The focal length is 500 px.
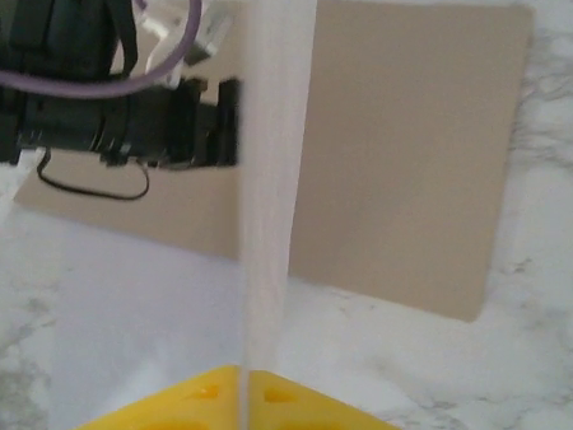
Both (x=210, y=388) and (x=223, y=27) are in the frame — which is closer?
(x=210, y=388)

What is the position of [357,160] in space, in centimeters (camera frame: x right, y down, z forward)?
(6.4, -4.9, 46.4)

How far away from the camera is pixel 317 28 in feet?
1.764

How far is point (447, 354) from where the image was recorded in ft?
1.260

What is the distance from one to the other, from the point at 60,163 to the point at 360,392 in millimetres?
407

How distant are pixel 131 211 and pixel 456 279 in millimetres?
312

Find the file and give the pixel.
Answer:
(280,83)

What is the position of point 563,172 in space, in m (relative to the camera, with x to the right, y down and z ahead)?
(0.219, -0.034, 0.417)

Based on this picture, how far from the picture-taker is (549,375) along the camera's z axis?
0.364 metres

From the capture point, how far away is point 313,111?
1.631ft

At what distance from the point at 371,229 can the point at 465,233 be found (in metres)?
0.074

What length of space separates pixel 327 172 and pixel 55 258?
29.4 cm

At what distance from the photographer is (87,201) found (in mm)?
524

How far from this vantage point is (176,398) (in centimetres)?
7.8

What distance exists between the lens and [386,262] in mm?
421

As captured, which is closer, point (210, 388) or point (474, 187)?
point (210, 388)

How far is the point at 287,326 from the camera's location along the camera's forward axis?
0.420 metres

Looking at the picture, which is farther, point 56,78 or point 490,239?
point 490,239
